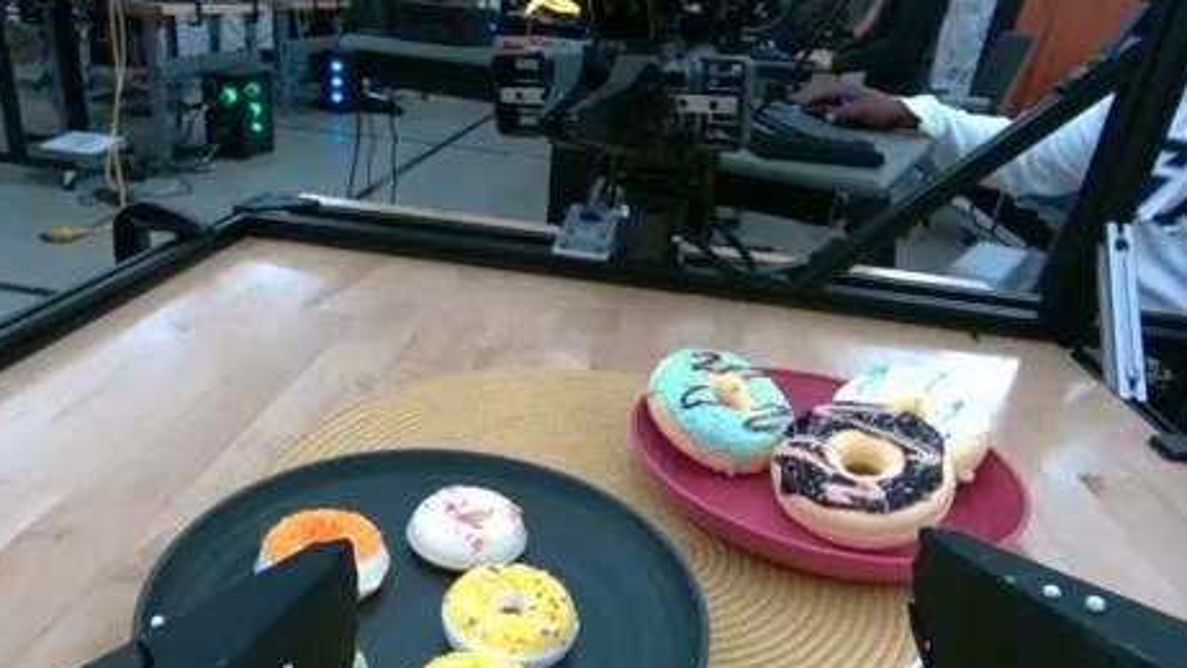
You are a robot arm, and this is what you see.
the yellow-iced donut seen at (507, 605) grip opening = 4.9 centimeters
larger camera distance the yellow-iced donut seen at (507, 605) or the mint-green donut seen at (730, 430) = the mint-green donut
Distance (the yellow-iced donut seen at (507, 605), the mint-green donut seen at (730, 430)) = 17.3 centimeters
